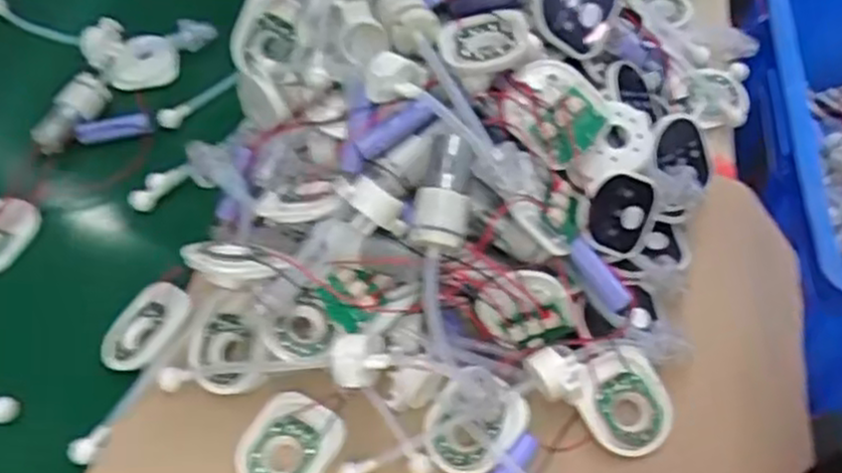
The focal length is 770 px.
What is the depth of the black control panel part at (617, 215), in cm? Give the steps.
Endpoints: (620, 172), (620, 258)
Physical size ~ 5.1 cm
Size in the image = 258 - 172 = 86 px
Depth = focal length * physical size / size in the image = 770 * 5.1 / 86 = 45.7 cm
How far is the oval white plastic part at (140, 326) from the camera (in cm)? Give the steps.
Endpoints: (179, 287), (108, 369)
Physical size ~ 6.6 cm
Size in the image = sqrt((179 - 108)**2 + (369 - 287)**2) = 108 px
Depth = focal length * physical size / size in the image = 770 * 6.6 / 108 = 47.1 cm
